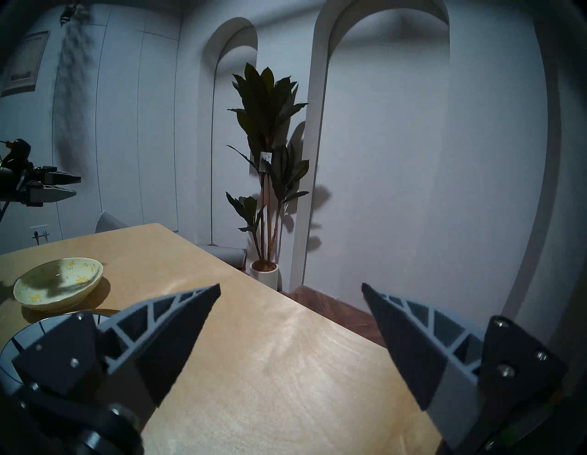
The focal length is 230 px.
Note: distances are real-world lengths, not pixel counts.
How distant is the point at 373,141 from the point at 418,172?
0.34m

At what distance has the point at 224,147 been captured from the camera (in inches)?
86.31

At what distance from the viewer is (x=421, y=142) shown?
1.19 m

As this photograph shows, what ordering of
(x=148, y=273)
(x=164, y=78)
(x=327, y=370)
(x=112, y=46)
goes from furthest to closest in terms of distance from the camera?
(x=164, y=78)
(x=112, y=46)
(x=148, y=273)
(x=327, y=370)

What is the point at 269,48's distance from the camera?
1.44 metres

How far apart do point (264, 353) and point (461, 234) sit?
44.54 inches

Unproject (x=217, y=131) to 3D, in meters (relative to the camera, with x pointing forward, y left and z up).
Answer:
(2.210, 0.744, 0.990)

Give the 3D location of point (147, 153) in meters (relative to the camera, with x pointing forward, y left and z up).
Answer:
(2.156, 1.481, 0.770)

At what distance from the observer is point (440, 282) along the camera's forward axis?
43.06 inches

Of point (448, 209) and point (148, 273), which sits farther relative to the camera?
point (448, 209)

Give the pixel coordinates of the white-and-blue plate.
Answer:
(19, 343)

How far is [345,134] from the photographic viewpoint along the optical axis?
145.1cm

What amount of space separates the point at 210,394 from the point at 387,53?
5.595 ft

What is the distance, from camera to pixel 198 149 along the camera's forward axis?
2.19m

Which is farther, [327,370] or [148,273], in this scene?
[148,273]

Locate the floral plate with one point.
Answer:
(58, 283)

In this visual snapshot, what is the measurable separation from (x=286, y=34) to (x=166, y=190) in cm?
196.5

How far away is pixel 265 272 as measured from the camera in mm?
1589

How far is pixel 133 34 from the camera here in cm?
163.4
